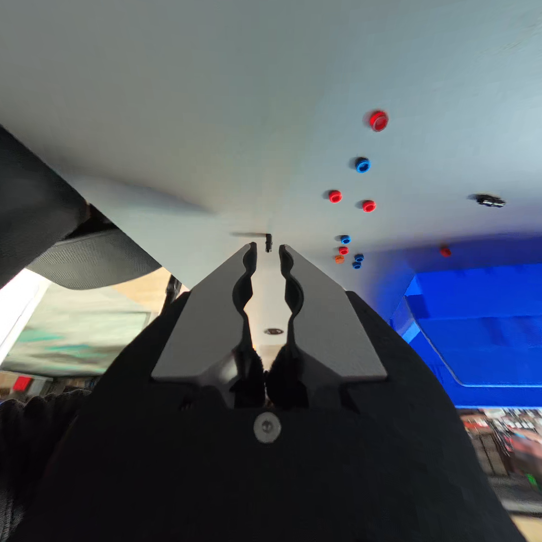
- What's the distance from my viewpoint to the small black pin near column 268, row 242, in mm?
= 184
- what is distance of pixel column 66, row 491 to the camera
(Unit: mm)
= 44
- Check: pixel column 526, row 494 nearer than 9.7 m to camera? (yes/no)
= Yes.
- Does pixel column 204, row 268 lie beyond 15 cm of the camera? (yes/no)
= Yes.
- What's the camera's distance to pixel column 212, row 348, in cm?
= 7.1
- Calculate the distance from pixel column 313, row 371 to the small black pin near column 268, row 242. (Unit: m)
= 0.128
